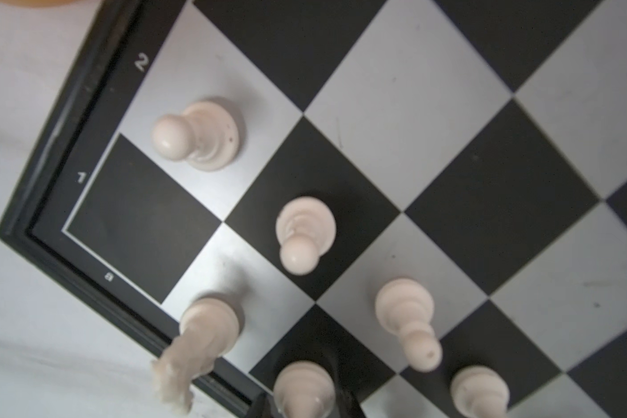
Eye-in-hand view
> Would the white knight have to shift left in the image to move horizontally toward the white bishop?
No
> From the camera's view, which way should the white knight not be slid if it is meant to get closer to the white bishop sideways: right or left?
Left
> Sweeping a ruler's edge top-to-bottom across the picture, which object does it meet first, the white bishop or the white knight?
The white knight
